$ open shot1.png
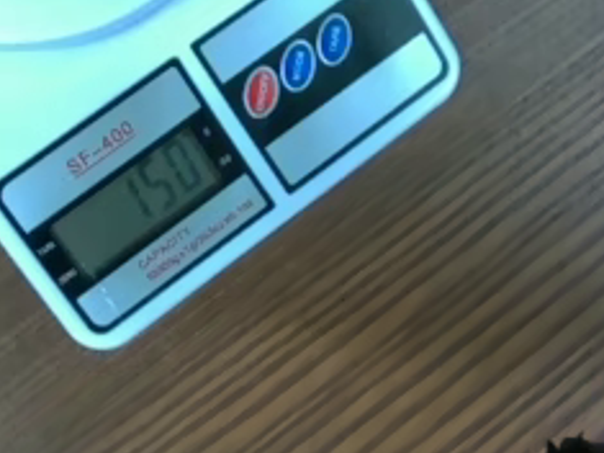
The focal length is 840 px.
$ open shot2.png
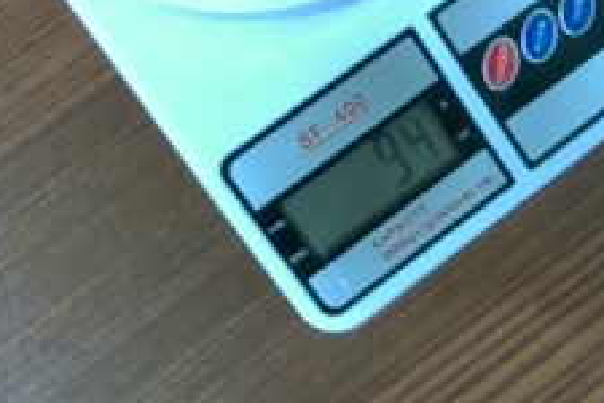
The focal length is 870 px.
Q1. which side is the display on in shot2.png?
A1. Right

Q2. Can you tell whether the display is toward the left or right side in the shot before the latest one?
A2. Left

